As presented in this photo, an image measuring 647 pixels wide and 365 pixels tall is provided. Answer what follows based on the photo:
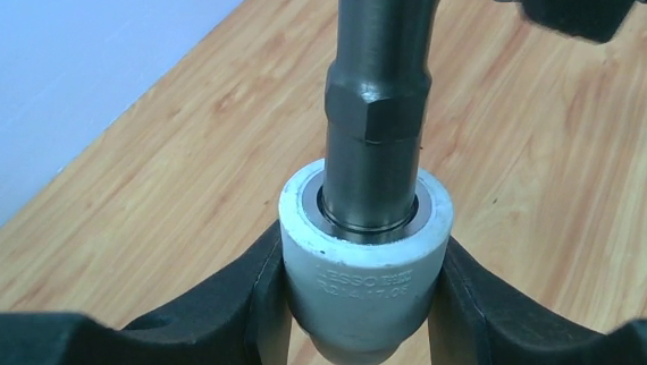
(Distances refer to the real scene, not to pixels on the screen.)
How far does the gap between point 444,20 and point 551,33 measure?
12.8cm

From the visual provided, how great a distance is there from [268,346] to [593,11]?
0.289ft

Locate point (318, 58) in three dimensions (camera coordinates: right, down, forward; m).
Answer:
(-0.005, -0.154, 0.608)

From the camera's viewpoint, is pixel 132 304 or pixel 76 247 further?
pixel 76 247

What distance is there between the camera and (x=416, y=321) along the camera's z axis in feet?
0.349

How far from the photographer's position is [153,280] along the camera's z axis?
46.9 centimetres

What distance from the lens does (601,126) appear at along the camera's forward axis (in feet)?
1.304

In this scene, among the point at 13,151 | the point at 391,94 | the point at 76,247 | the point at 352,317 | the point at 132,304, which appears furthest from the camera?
the point at 13,151

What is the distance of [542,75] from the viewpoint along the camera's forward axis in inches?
18.06

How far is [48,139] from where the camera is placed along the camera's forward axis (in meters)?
0.622

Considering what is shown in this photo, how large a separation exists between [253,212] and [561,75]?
1.066 feet

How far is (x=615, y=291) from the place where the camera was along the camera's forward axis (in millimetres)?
311

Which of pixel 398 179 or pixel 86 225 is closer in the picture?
pixel 398 179

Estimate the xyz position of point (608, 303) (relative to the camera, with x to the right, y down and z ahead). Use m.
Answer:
(0.190, 0.081, 0.309)

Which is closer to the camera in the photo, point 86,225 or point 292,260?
point 292,260

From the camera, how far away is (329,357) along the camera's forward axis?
115 mm

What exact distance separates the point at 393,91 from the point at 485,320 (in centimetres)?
4.2

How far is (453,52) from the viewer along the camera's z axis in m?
0.526

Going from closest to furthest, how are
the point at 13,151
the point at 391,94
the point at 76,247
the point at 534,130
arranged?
the point at 391,94
the point at 534,130
the point at 76,247
the point at 13,151

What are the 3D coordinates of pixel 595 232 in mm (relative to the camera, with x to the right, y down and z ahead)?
(200, 37, 341)

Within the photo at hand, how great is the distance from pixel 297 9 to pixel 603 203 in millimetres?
507

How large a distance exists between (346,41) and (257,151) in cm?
46.2

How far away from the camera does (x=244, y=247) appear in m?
0.455
